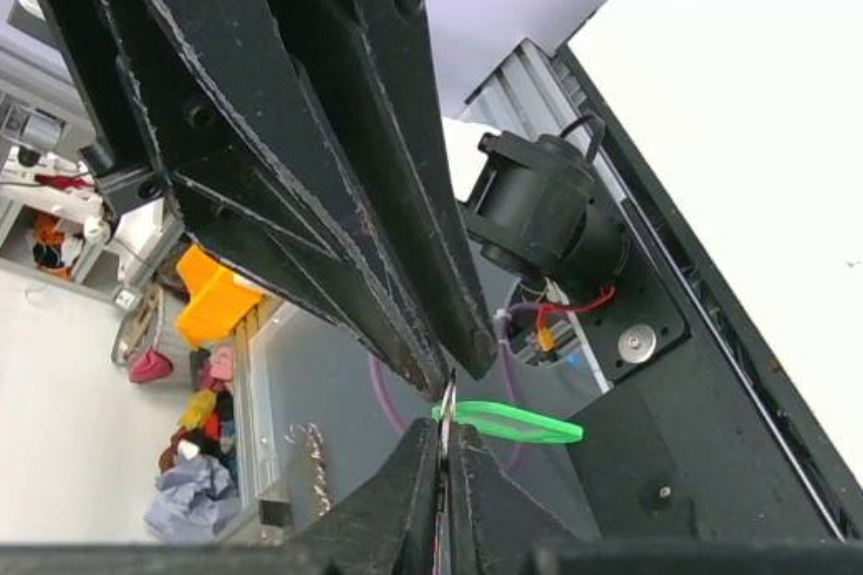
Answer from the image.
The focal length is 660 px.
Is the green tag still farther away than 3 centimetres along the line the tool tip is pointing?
No.
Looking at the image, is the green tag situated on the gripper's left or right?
Right.
